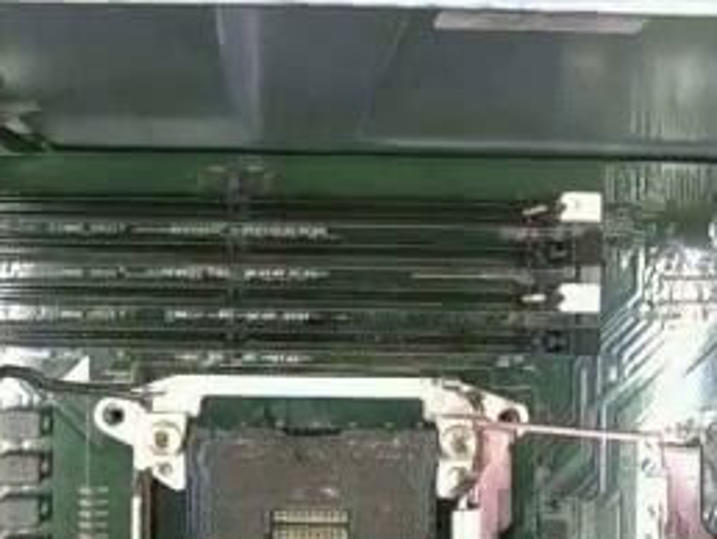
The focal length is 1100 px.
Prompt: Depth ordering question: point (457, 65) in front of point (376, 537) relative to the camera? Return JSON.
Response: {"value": true}

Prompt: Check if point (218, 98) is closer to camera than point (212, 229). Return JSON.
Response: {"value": true}

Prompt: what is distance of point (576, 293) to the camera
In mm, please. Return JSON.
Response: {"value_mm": 252}

